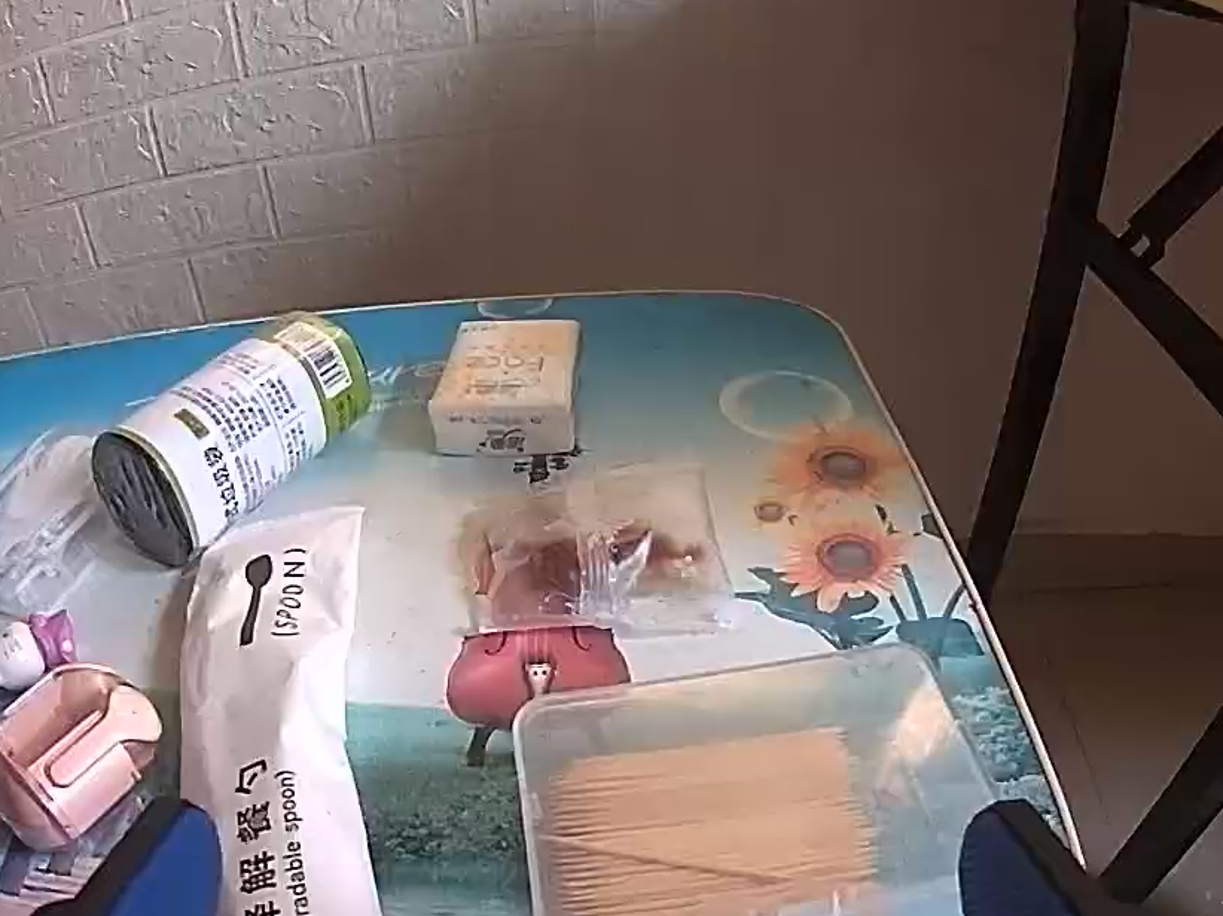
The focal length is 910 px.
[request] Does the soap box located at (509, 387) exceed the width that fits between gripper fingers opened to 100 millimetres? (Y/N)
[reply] N
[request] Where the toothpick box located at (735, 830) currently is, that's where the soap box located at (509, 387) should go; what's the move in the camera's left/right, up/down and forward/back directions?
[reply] 57 millimetres right; 112 millimetres down; 125 millimetres back
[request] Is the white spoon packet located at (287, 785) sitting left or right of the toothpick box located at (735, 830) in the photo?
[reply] left
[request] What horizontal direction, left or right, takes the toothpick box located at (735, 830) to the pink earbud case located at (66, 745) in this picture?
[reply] left
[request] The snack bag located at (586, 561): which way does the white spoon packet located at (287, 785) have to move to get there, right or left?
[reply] right
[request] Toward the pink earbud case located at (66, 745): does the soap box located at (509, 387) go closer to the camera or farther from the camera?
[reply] closer
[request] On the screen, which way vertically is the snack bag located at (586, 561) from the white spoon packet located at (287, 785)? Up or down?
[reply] up
